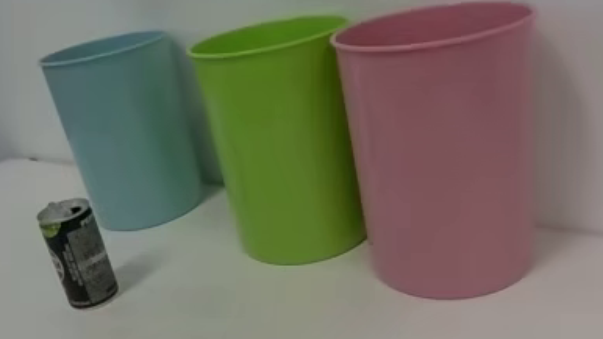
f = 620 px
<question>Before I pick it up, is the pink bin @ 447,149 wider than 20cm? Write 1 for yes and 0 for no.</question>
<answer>0</answer>
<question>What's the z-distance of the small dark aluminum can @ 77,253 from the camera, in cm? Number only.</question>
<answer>58.6</answer>
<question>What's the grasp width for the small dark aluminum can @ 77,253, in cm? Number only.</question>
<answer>5.1</answer>
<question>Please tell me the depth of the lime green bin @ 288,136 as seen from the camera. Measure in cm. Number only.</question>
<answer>53.7</answer>
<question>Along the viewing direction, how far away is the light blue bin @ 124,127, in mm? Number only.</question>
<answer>696</answer>
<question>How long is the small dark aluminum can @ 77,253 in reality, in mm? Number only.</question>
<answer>109</answer>
